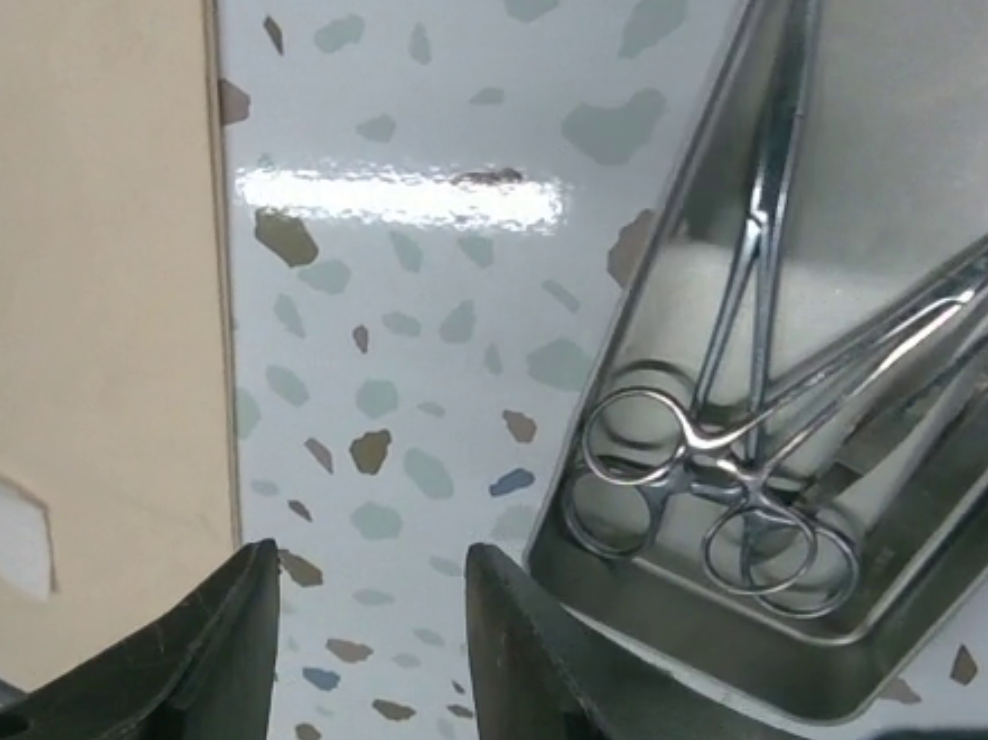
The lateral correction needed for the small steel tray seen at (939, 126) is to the right.
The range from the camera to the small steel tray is 161 mm.
